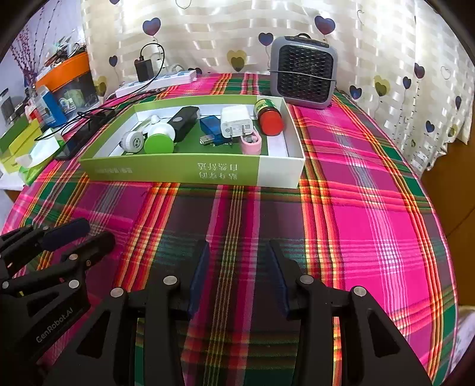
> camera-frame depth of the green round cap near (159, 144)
6.8 in.
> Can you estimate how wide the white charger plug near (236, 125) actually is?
1.2 in.
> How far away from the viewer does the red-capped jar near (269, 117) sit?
7.8 in.
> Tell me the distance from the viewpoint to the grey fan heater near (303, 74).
9.3 in.
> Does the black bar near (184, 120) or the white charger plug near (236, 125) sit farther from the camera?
The black bar.
